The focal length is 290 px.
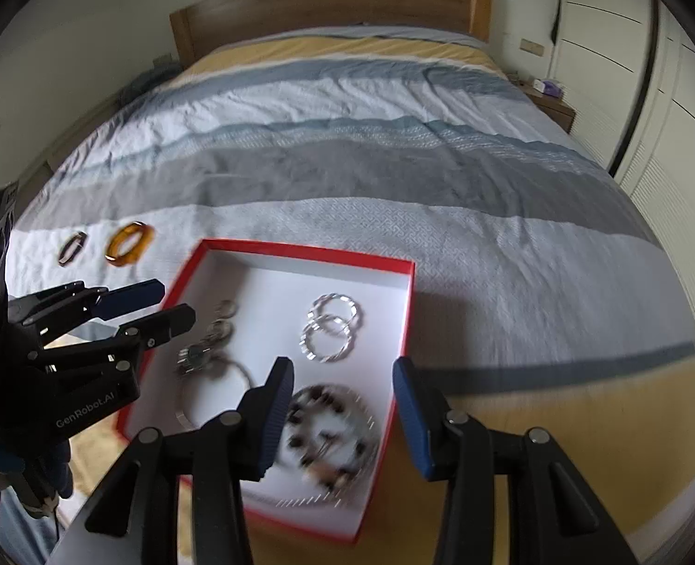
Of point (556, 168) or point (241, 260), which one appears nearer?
point (241, 260)

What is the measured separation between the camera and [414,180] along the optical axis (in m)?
0.331

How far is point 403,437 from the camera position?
17.6cm

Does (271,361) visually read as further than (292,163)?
No

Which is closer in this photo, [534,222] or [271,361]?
[271,361]

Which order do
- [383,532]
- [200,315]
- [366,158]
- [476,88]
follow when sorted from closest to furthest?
[383,532]
[200,315]
[366,158]
[476,88]

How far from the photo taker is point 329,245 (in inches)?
10.77

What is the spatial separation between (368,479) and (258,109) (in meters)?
0.668

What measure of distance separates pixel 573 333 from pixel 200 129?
0.710m

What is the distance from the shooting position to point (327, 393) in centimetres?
19.6

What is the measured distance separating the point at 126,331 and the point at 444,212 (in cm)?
30.2

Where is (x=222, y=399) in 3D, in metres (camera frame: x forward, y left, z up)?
(0.198, 0.100, -0.093)

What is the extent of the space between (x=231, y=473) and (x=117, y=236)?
415 millimetres

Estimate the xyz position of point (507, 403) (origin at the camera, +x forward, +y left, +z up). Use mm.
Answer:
(180, -123, -92)

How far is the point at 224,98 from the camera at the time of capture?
0.632 meters

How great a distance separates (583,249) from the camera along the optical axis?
0.261 metres

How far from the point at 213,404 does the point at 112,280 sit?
225mm

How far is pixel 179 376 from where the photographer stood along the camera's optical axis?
0.209 m

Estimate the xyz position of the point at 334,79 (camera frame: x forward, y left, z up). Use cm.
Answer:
(65.1, 3.3, 56.9)

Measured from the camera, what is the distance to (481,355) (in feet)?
0.671

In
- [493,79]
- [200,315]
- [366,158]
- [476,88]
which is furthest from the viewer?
[493,79]

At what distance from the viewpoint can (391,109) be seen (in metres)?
0.482

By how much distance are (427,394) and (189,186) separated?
41.3cm
